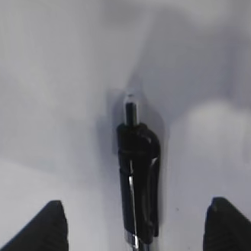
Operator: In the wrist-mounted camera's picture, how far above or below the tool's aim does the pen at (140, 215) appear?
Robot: Should be 1.7 cm down.
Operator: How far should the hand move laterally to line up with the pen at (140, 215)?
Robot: It comes to 0.3 cm to the right.
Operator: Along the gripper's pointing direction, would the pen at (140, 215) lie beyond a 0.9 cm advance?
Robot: yes
